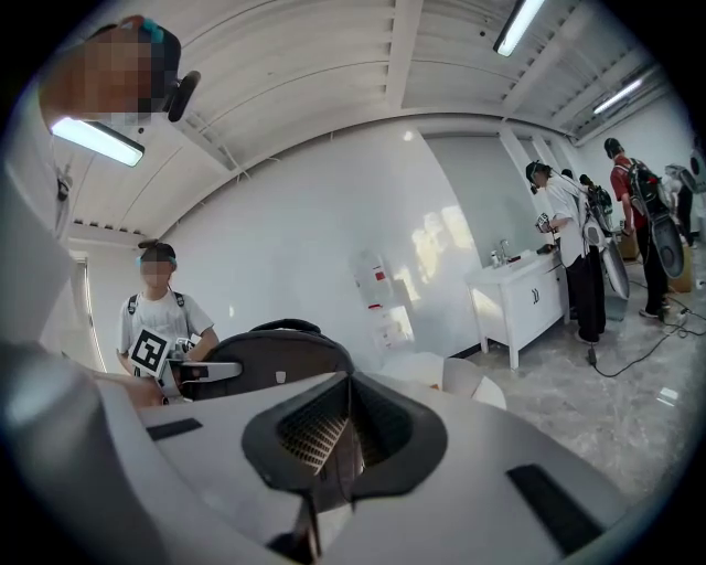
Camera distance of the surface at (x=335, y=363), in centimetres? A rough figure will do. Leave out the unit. 33
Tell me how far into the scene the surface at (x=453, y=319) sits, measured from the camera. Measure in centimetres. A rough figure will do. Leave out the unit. 145
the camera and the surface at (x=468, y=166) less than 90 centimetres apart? No
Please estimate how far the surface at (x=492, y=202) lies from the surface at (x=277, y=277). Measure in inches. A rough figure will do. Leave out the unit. 102
